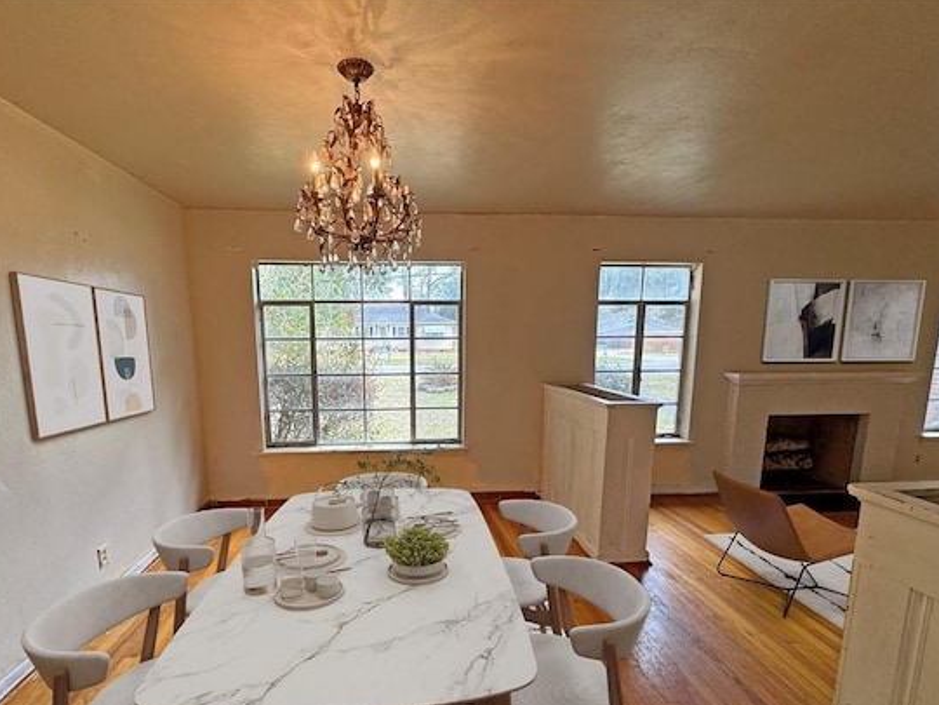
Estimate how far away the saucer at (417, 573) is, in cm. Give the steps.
Opposite edges: (388, 573), (448, 571)
Real size ≈ 18.3 cm
Size in pixels = √((448 - 388)² + (573 - 571)²) = 60 px
Focal length ≈ 470 px
Distance from the camera = focal length × real size / size in pixels = 470 × 18.3 / 60 = 143.3 cm
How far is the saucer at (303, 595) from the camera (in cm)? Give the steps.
Opposite edges: (272, 597), (343, 593)
Real size ≈ 19.7 cm
Size in pixels = √((343 - 272)² + (597 - 593)²) = 71 px
Distance from the camera = focal length × real size / size in pixels = 470 × 19.7 / 71 = 130.4 cm
